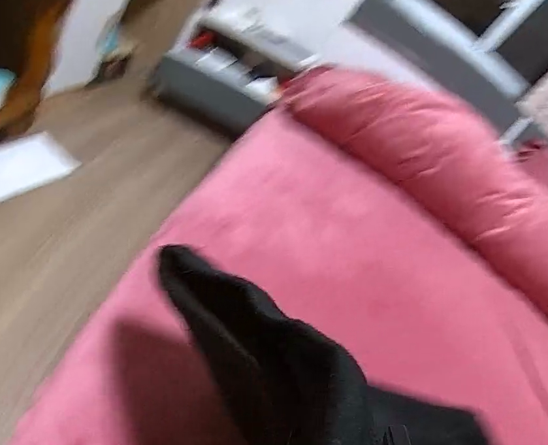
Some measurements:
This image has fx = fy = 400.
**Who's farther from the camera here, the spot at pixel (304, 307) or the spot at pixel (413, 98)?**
The spot at pixel (413, 98)

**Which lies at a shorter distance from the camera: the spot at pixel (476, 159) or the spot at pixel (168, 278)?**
The spot at pixel (168, 278)

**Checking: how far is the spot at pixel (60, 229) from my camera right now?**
35.9in

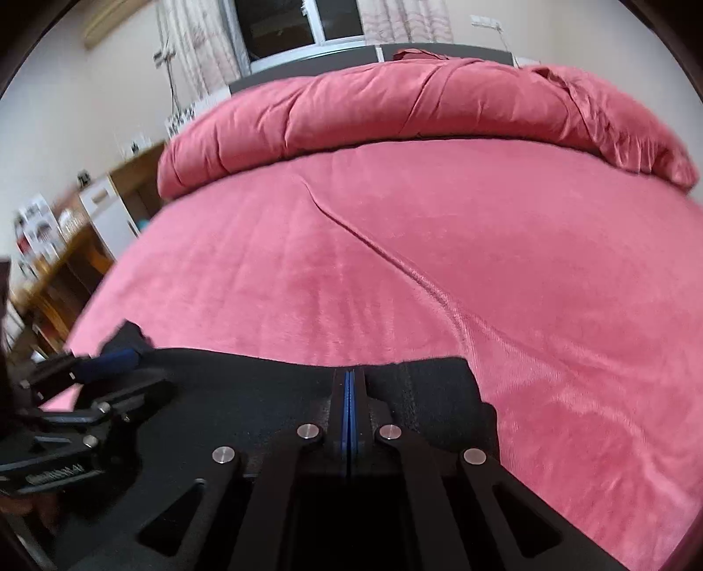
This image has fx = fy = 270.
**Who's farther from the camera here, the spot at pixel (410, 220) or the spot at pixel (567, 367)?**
The spot at pixel (410, 220)

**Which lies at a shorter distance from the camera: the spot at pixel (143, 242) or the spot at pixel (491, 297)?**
The spot at pixel (491, 297)

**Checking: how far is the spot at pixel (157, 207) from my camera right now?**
68.9in

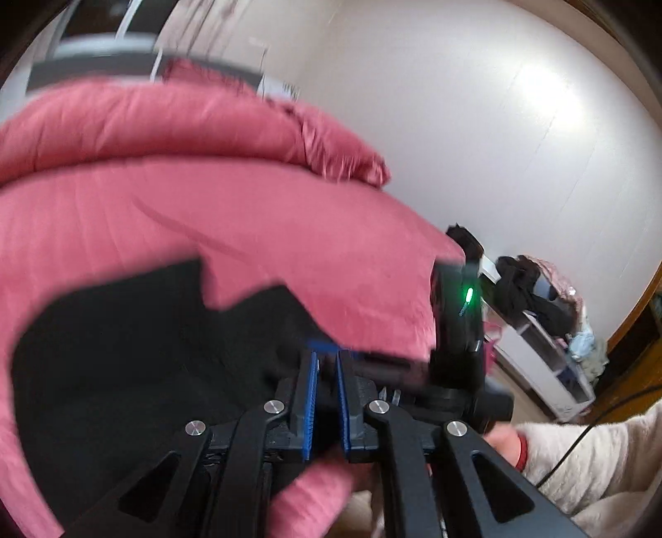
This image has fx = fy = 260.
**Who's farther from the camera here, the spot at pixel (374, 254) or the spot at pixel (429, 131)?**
The spot at pixel (429, 131)

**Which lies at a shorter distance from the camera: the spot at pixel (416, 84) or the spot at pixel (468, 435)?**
The spot at pixel (468, 435)

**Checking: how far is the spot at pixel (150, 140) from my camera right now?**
16.9in

